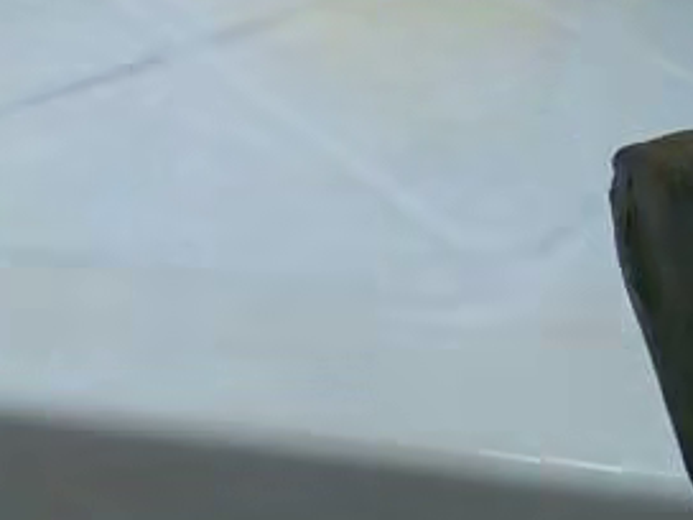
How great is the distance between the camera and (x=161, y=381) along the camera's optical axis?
149 mm

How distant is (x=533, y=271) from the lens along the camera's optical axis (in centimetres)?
18.5

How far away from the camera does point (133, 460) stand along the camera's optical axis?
149 mm

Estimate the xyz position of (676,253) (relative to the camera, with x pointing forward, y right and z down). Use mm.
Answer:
(96, 29, -1)

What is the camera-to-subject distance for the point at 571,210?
0.667 ft

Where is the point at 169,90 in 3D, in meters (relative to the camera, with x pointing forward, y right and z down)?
(0.226, -0.039, -0.038)

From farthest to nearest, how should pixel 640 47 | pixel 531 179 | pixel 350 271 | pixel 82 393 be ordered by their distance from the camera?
pixel 640 47
pixel 531 179
pixel 350 271
pixel 82 393

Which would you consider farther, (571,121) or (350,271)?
(571,121)

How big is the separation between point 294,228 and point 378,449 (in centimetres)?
5.2

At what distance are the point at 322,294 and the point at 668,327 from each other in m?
0.080

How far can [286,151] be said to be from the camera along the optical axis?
0.209 meters

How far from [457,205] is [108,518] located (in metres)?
0.087

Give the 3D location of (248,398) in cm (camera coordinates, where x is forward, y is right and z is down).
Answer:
(15.0, -1.4, 1.9)

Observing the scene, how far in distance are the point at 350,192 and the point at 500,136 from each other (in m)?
0.044

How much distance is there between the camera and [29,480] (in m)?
0.151

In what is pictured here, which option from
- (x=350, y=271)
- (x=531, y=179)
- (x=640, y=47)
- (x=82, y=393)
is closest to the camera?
(x=82, y=393)

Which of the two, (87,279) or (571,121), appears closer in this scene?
(87,279)

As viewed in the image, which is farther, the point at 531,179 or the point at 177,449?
the point at 531,179

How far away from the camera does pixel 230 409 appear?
14.8 cm

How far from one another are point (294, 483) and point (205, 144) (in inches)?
3.23

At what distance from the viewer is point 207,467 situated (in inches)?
5.91

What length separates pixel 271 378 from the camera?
0.153 meters

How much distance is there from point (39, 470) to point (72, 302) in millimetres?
26
